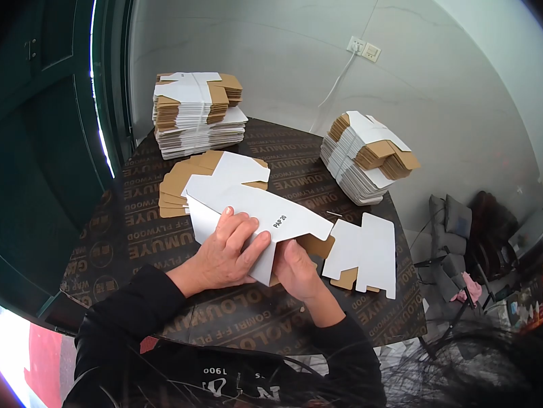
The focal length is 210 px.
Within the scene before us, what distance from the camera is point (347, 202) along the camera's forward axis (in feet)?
2.044

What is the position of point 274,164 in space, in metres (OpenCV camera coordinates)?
(0.009, -0.123, 0.641)

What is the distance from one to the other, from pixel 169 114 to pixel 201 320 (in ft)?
1.485

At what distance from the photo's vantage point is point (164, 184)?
0.472 metres

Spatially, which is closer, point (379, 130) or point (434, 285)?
point (379, 130)

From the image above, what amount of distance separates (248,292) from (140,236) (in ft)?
0.841

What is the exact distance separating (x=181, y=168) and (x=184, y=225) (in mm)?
169

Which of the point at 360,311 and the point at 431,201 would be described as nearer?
the point at 360,311

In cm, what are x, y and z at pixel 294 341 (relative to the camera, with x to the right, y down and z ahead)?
(4.2, 26.1, 33.5)

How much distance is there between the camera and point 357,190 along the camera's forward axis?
58.4 cm

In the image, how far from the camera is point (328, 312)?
0.935 ft

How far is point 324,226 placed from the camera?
0.300 m

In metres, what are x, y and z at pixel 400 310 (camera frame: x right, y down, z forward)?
(0.336, 0.279, 0.418)

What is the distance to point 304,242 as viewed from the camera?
1.136ft

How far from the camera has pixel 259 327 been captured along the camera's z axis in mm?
338

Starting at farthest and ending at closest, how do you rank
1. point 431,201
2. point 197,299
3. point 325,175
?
1. point 431,201
2. point 325,175
3. point 197,299

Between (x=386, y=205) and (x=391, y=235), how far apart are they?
7.13 inches

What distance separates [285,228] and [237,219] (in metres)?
0.065

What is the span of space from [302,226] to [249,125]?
23.32 inches

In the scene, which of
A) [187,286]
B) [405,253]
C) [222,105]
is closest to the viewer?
[187,286]

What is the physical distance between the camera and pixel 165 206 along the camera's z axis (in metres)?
0.438

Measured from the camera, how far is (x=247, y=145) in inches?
26.44

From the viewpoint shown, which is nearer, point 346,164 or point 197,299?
point 197,299
